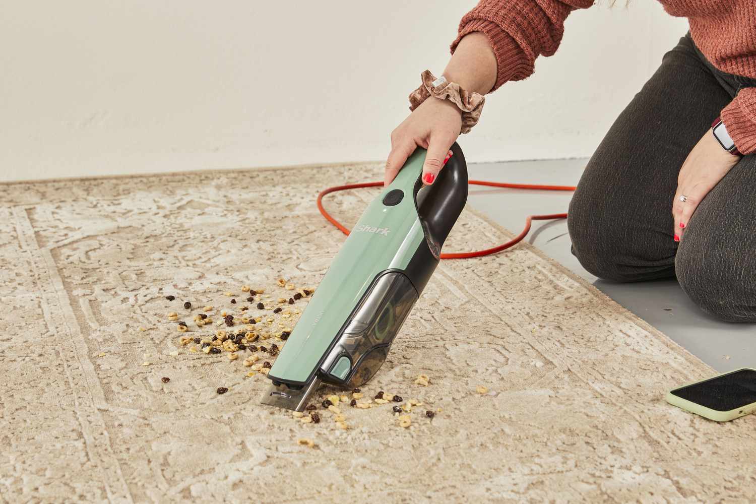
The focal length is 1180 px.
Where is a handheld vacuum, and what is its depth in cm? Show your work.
Pixel: (370, 283)
Opposite edges: (287, 408), (459, 147)
Apparent size = √((459 - 287)² + (408 - 147)²) = 313 px
Real size ≈ 38.9 cm
Depth = focal length × real size / apparent size = 1180 × 38.9 / 313 = 146.7 cm
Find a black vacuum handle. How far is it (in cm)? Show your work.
Pixel: (443, 199)
Opposite edges: (431, 251), (458, 145)
Apparent size = √((458 - 431)² + (251 - 145)²) = 109 px
Real size ≈ 14.1 cm
Depth = focal length × real size / apparent size = 1180 × 14.1 / 109 = 152.6 cm
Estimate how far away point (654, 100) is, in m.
1.874
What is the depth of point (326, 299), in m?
1.460
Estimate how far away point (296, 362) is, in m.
1.433
